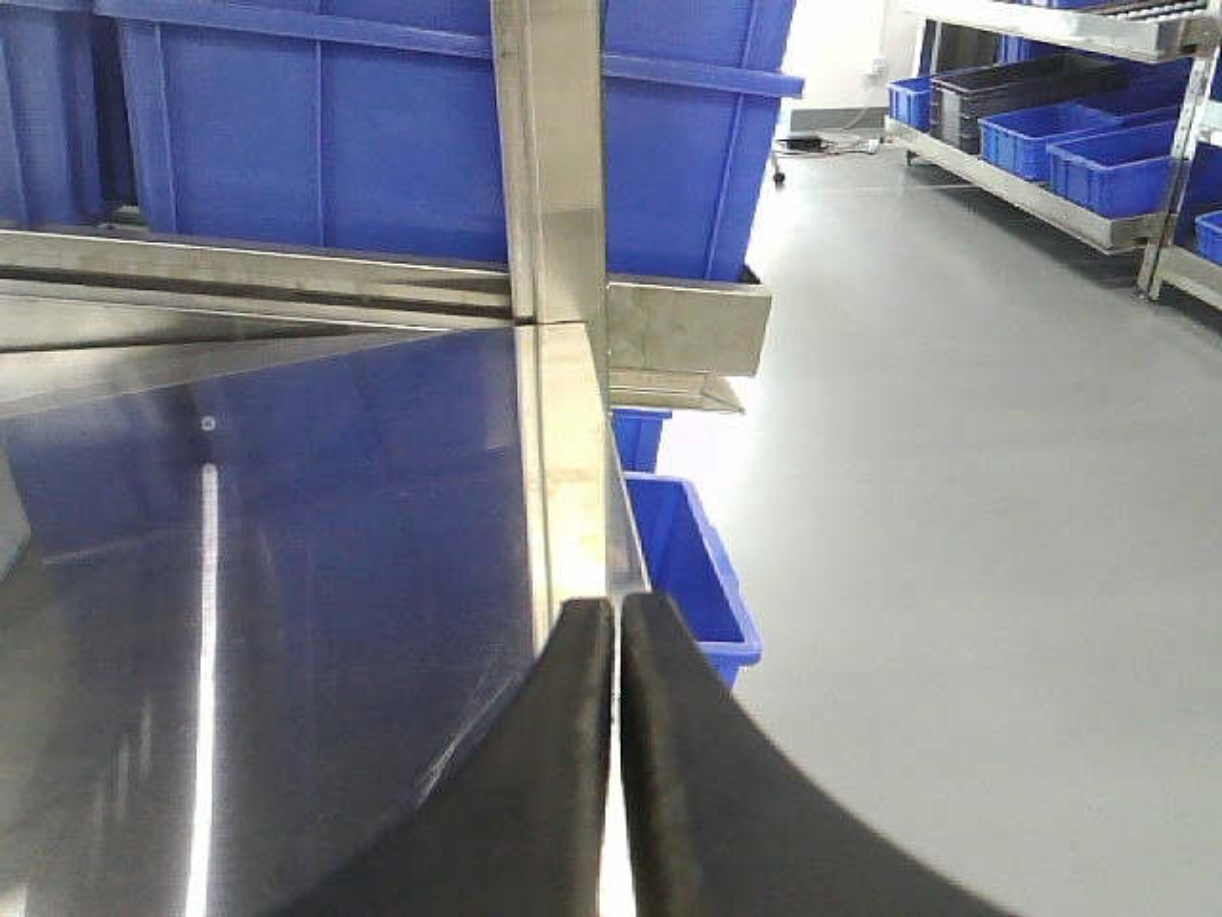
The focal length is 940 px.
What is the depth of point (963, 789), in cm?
126.4
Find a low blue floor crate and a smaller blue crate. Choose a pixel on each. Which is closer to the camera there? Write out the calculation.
Low blue floor crate: at (48, 119), depth ~ 65.1 cm
Smaller blue crate: at (1114, 172), depth ~ 285.8 cm
Comparison: 65.1 < 285.8
Closer: low blue floor crate
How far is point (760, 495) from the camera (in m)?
1.92
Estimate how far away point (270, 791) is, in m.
0.28
